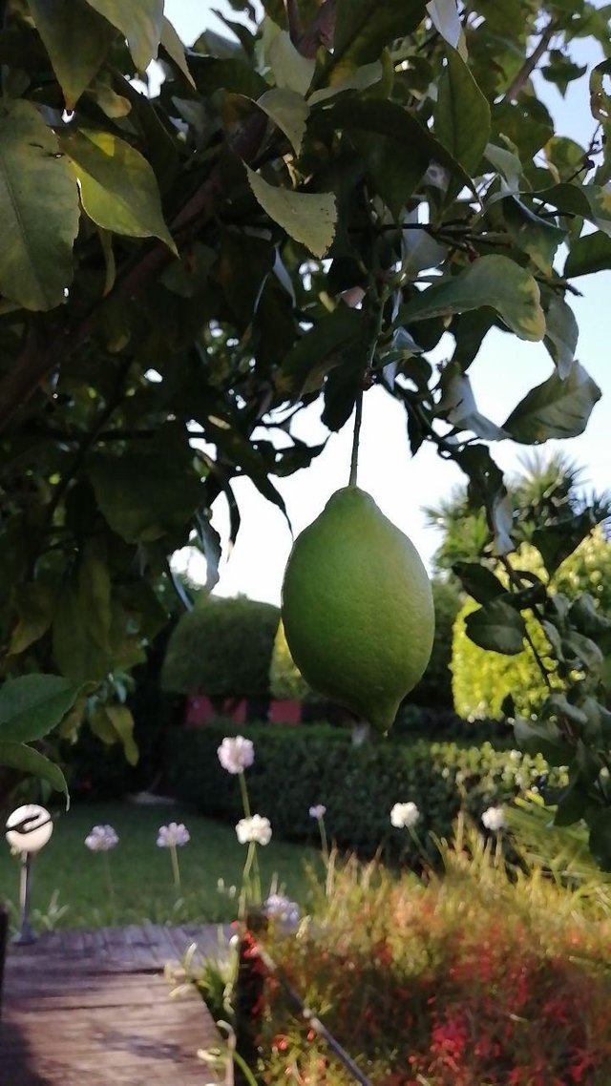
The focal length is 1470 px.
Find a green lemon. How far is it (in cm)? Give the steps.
Position in the image: (358, 608)
Edges: (341, 490), (377, 730)
Size in pixels = √((377 - 341)² + (730 - 490)²) = 243 px
Actual size ≈ 10.6 cm
Depth = focal length · actual size / size in pixels = 1470 · 10.6 / 243 = 64.1 cm
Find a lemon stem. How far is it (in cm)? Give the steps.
Position in the image: (355, 439)
Edges: (351, 486), (361, 388)
Size in pixels = √((361 - 351)² + (486 - 388)²) = 99 px
Actual size ≈ 4.2 cm
Depth = focal length · actual size / size in pixels = 1470 · 4.2 / 99 = 62.4 cm
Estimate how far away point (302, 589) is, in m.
0.642
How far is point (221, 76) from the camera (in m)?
0.633
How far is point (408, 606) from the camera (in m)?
0.638
